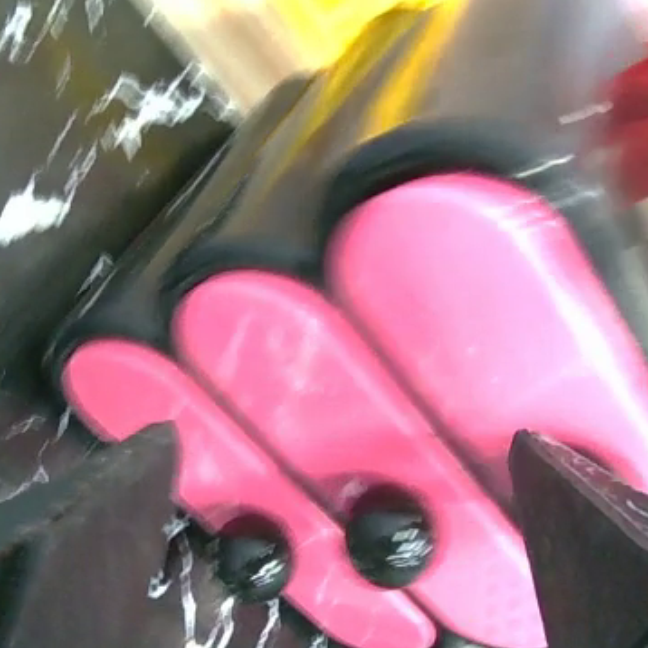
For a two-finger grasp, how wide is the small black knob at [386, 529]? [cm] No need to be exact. Looks like 3 centimeters.
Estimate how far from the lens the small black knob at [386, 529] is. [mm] About 196 millimeters from the camera.
